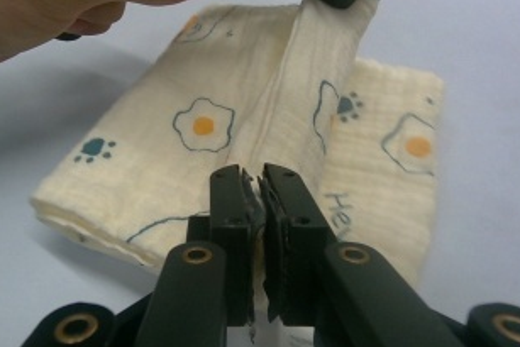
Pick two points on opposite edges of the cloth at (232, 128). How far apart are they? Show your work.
Actual size ≈ 15.6 cm
Opposite edges: (91, 129), (430, 127)
Size in pixels = sqrt((430 - 91)^2 + (129 - 127)^2) = 339 px
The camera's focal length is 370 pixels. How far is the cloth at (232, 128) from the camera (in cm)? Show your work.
Depth = focal length * actual size / size in pixels = 370 * 15.6 / 339 = 17.0 cm
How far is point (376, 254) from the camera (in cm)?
6.9
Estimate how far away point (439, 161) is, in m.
0.170
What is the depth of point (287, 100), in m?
0.119
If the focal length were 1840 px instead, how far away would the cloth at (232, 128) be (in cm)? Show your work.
Depth = focal length * actual size / size in pixels = 1840 * 15.6 / 339 = 84.7 cm
